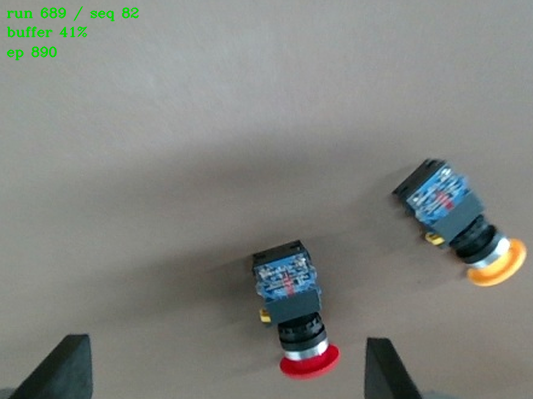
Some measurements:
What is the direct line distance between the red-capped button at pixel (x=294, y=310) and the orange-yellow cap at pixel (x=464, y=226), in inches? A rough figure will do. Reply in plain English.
About 4 inches.
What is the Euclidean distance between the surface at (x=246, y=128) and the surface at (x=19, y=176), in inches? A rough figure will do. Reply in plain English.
roughly 6 inches
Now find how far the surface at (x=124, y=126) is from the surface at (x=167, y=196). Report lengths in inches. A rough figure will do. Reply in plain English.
Around 2 inches.
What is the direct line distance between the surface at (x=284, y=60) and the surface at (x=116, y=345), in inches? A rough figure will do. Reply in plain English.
Around 8 inches, point to point.
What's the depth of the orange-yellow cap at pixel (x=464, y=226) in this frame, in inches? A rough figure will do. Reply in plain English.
Depth: 11 inches.
